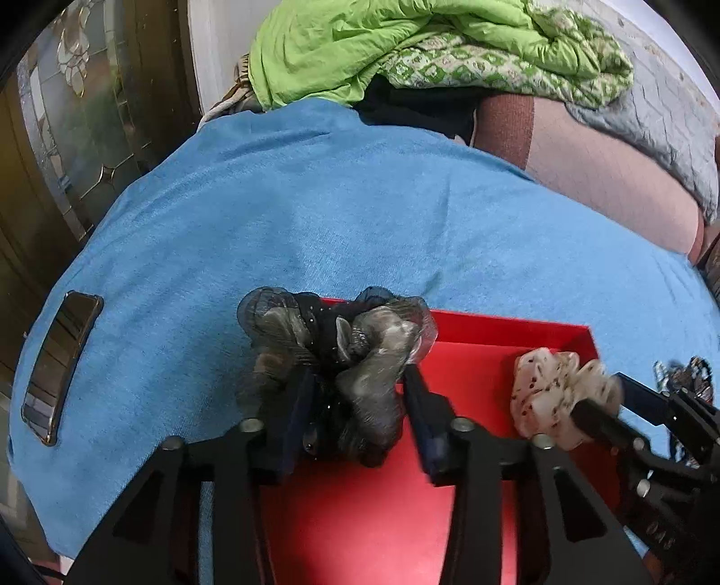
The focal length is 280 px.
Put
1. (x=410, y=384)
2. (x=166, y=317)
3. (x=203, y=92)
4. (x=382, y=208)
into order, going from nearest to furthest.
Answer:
(x=410, y=384) → (x=166, y=317) → (x=382, y=208) → (x=203, y=92)

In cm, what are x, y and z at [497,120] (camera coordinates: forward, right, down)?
(39.4, 26.6, -34.2)

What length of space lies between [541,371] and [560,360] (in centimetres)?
2.8

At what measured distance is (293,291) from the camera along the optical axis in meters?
0.205

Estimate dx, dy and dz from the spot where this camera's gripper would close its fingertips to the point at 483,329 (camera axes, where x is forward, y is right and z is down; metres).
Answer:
(0.042, 0.085, -0.016)

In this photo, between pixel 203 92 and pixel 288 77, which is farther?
pixel 203 92

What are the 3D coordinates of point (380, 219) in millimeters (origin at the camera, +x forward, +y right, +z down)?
(268, 22, -81)

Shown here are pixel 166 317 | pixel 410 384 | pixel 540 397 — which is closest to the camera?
pixel 410 384

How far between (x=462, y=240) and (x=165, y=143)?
899 millimetres

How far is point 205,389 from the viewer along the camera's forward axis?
0.506 ft

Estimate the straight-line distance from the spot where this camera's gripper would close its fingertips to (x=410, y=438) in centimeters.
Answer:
5.7

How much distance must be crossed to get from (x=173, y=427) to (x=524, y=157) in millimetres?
623

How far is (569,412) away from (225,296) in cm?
25.4

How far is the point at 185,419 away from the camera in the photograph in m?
0.139

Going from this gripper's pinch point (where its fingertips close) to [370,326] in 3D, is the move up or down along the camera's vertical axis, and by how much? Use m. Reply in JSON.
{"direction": "up", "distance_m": 0.025}

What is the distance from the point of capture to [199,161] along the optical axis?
0.328 meters

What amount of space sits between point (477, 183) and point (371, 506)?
15.52 inches

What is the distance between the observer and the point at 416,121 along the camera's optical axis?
0.438m

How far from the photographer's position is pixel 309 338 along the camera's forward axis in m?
0.119

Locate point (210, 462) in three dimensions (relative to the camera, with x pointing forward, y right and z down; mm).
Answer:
(63, -43, 48)

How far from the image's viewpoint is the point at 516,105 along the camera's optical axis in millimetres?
356

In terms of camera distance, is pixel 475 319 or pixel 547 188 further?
pixel 547 188

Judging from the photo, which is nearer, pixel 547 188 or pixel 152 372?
pixel 152 372

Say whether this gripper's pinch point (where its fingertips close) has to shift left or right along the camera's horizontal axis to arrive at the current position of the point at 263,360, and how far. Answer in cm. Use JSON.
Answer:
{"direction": "left", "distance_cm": 4.2}

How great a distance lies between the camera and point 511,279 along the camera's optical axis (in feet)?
0.770

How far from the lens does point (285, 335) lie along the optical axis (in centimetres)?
11.8

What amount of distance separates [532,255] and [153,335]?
1.227ft
